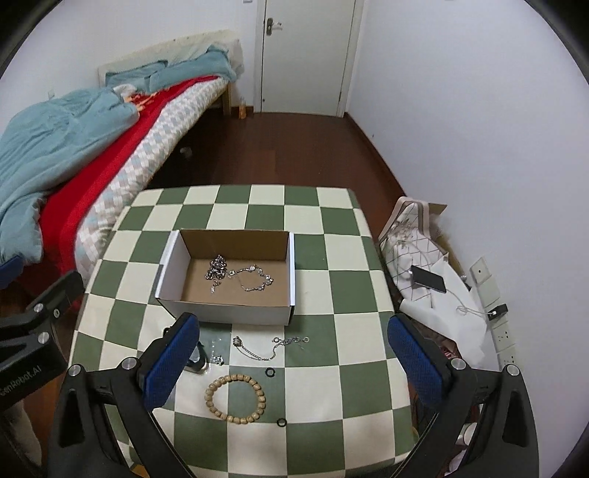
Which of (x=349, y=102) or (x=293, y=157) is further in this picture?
(x=349, y=102)

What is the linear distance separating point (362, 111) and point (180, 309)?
78.73 inches

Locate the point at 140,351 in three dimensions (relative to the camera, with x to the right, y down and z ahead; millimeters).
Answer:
(-226, 150, 256)

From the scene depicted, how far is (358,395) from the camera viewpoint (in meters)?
0.253

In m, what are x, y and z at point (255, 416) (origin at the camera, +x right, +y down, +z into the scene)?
(-0.047, 0.208, 0.225)

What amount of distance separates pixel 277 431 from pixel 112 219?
1.862 feet

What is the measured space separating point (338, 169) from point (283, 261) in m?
1.173

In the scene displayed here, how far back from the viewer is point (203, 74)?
1251 mm

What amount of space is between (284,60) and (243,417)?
7.617 ft

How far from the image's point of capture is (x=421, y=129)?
35.64 inches

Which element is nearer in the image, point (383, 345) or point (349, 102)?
point (383, 345)

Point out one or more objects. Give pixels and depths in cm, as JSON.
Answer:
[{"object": "black wristband", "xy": [197, 362], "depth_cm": 25.3}, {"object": "box", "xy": [225, 313], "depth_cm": 27.2}]

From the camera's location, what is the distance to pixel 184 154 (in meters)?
1.349

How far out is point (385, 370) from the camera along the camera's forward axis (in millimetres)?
275

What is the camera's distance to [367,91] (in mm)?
1444

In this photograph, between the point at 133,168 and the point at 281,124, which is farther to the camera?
the point at 281,124

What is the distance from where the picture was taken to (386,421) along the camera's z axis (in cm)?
22.6

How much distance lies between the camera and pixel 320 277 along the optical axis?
1.196 ft
